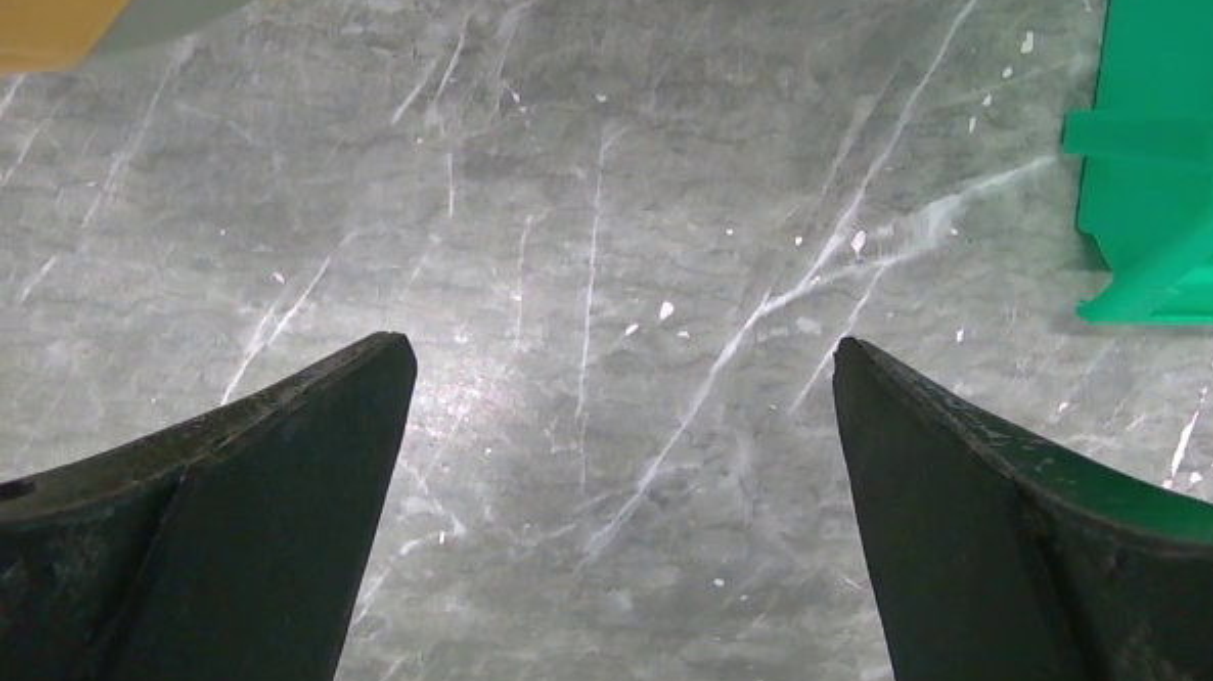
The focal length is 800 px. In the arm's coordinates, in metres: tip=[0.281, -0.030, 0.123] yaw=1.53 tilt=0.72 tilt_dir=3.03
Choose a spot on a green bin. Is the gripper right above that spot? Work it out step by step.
Green bin: at (1193, 140)
Spot straight below the gripper: (640, 261)
Error right in the picture ≈ 0.137 m
Error up in the picture ≈ 0.041 m
Picture right, in the arm's axes = (cos(yaw), sin(yaw)) = (cos(1.53), sin(1.53)) = (0.041, 0.999)
Picture up, in the arm's axes = (-sin(yaw), cos(yaw)) = (-0.999, 0.041)
Move = error right × picture right + error up × picture up = 0.137 × (0.041, 0.999) + 0.041 × (-0.999, 0.041) = (-0.035, 0.139) m
New position = tip + move = (0.281, -0.030) + (-0.035, 0.139) = (0.246, 0.109) m
Distance to move = √((-0.035)² + 0.139²) = 0.143 m
Lined up (within 0.02 m)? 0.143 ≥ 0.02, so no
